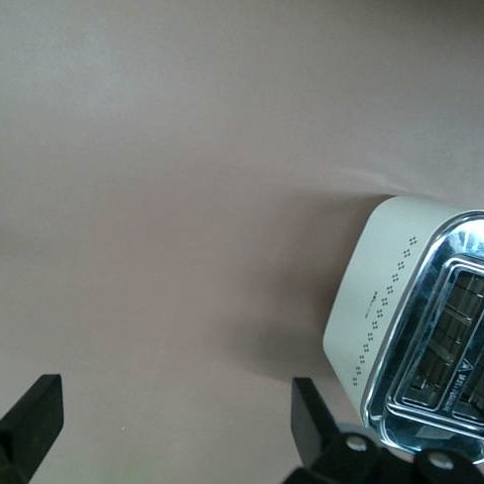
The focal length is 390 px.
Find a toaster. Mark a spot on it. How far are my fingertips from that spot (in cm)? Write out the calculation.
Where the fingertips would meet: pixel (180, 385), depth ≈ 16.4 cm
Toaster: pixel (424, 342), depth ≈ 36.5 cm
Ahead = object depth - fingertip depth = 36.5 - 16.4 = 20.1 cm
Right of the fingertips ≈ 21.6 cm
Down from the fingertips ≈ 3.3 cm
Distance = √(ahead² + right² + down²) = √(20.1² + 21.6² + 3.3²) = 29.7 cm
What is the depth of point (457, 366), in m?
0.37
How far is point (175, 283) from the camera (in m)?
0.55
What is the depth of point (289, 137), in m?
0.50
